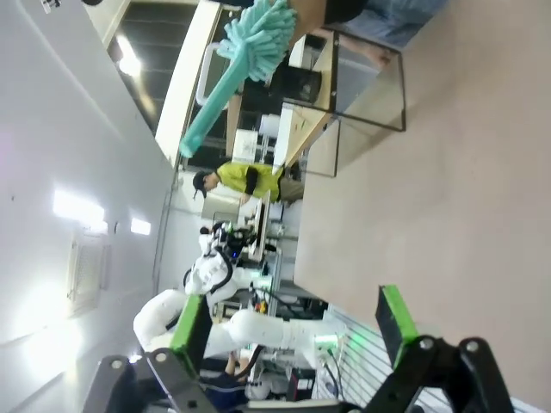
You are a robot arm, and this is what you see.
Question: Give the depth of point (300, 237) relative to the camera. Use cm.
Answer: 125.2 cm

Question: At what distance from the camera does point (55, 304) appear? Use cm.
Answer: 213.2 cm

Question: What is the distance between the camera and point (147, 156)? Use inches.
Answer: 176.3 in

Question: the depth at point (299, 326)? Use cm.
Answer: 103.6 cm

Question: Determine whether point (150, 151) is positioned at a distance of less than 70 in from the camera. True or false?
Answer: false

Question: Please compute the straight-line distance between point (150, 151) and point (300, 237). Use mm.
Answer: 4118 mm

